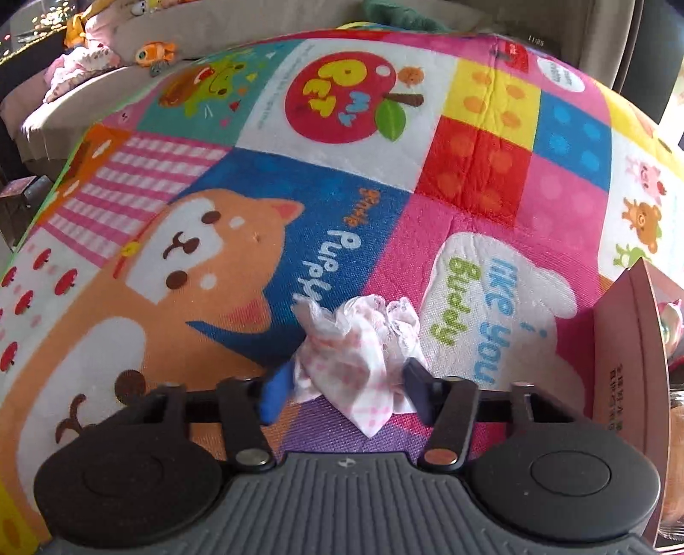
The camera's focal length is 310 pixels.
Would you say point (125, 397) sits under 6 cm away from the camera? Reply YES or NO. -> NO
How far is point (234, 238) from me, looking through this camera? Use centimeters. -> 22.4
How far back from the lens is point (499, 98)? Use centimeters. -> 26.3
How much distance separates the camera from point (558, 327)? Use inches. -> 7.7
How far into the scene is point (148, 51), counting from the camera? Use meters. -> 0.871
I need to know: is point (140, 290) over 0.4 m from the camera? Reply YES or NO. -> NO
